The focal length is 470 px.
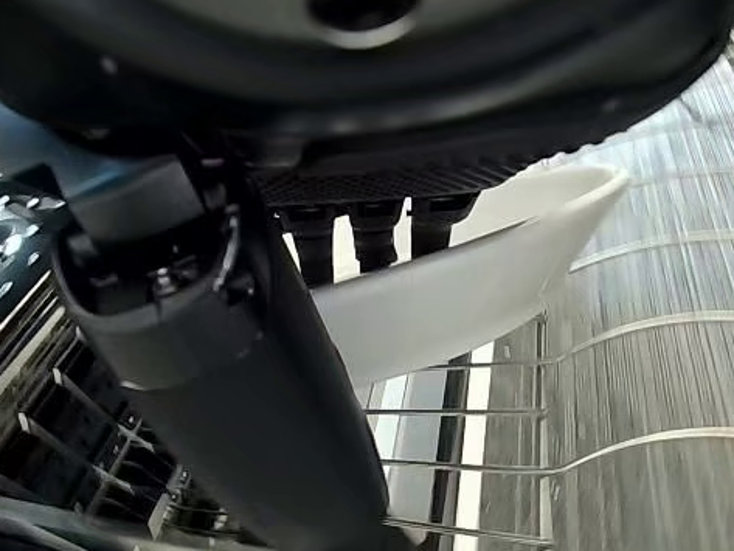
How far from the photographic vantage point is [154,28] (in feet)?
0.144

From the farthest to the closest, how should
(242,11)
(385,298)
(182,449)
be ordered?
(385,298) → (182,449) → (242,11)

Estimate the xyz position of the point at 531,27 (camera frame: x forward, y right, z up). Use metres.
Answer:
(0.049, 0.015, 0.023)

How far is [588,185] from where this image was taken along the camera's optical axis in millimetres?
153

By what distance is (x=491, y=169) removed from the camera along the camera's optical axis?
6.9 centimetres

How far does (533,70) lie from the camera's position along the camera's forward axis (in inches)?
2.03

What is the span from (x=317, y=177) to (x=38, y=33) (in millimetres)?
35

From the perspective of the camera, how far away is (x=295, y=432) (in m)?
0.069

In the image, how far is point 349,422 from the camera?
78 mm

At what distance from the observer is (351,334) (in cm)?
11.3

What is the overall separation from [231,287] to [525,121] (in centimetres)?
3.8

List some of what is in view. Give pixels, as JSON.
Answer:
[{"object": "white plate", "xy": [470, 281]}]

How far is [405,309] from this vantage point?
4.65 inches

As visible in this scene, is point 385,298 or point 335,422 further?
point 385,298

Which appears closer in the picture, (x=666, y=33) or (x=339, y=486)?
(x=666, y=33)

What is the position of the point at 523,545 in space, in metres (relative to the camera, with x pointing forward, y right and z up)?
(0.193, 0.065, -0.112)

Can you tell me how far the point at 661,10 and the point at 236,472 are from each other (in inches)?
2.96

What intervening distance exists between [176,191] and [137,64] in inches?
0.53
